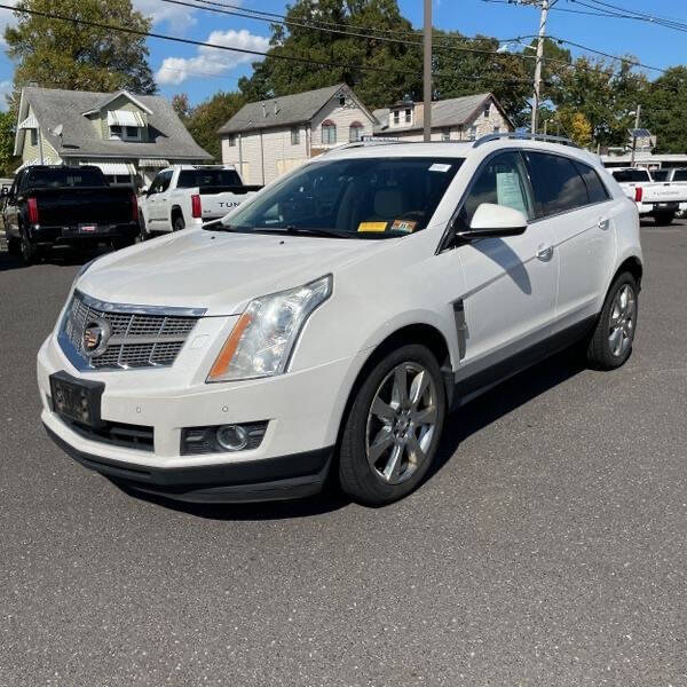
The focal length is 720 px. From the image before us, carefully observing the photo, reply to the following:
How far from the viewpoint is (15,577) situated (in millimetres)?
2977

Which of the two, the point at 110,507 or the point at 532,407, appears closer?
the point at 110,507

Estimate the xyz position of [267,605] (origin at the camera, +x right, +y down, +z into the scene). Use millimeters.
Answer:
(-292, 1004, 2779)

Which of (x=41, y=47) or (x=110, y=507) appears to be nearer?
(x=110, y=507)

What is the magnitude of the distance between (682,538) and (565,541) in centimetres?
51

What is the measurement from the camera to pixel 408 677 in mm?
2373

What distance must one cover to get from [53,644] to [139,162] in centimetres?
4537

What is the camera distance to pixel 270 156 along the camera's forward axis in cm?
5459

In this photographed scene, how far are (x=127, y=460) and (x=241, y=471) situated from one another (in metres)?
0.49

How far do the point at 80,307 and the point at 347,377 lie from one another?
138cm

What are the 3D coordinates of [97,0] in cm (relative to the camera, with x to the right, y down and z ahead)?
(-2064, -2881, 6088)

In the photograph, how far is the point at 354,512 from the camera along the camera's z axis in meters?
3.47

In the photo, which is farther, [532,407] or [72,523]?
[532,407]

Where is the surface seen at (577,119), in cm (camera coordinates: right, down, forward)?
(1583, -1513, 4897)

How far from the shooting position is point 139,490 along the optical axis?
3.41 m

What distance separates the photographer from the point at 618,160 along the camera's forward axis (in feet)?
207

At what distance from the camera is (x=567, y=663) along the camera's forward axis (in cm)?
241

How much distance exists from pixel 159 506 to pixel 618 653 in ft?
7.10

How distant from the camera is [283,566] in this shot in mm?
3029

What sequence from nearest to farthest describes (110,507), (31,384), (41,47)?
(110,507) → (31,384) → (41,47)

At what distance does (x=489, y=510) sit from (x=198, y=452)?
1433 mm

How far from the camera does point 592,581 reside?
2873 millimetres

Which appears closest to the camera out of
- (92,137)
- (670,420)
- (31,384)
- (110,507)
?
(110,507)
